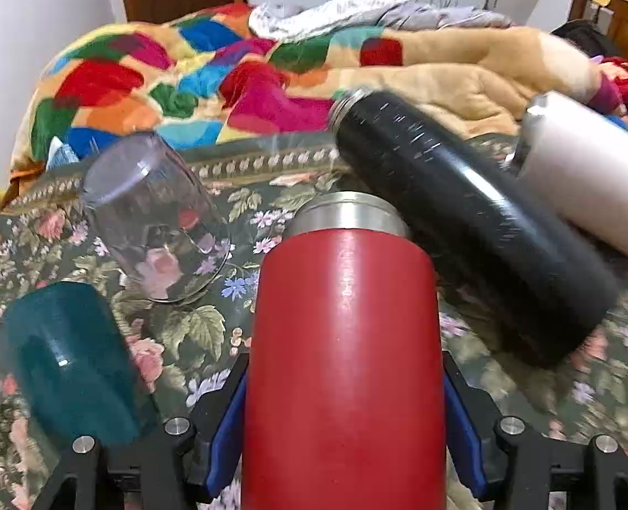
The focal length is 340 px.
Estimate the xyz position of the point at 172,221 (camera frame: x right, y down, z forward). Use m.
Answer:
(-0.074, -0.018, 0.166)

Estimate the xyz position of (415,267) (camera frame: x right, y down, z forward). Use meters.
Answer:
(0.031, 0.004, 0.101)

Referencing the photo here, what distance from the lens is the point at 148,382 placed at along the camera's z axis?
0.16 m

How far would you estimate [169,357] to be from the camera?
17.1 centimetres

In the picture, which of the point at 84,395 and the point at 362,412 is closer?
the point at 362,412

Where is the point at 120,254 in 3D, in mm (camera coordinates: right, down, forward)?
(-103, -2, 160)

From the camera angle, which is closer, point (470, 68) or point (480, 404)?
point (480, 404)

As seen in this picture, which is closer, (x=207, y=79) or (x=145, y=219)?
(x=145, y=219)

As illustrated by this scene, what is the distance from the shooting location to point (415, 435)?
0.245ft

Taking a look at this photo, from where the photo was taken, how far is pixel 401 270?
0.319ft

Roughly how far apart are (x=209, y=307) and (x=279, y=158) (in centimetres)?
24.0

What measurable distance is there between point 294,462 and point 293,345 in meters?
0.03

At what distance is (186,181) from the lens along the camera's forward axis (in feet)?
0.56

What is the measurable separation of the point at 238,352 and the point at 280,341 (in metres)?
0.09

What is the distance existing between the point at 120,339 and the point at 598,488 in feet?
0.61

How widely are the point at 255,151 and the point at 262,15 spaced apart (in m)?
0.61

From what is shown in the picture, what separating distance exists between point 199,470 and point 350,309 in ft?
0.19

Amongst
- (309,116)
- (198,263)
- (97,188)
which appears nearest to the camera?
(97,188)

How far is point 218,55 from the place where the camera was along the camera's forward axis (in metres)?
0.62

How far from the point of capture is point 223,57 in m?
0.61

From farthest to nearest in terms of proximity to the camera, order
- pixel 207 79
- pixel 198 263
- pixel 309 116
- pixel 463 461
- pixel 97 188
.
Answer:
pixel 207 79 > pixel 309 116 > pixel 198 263 > pixel 97 188 > pixel 463 461

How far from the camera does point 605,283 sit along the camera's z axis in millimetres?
110

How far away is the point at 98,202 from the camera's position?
0.454 feet
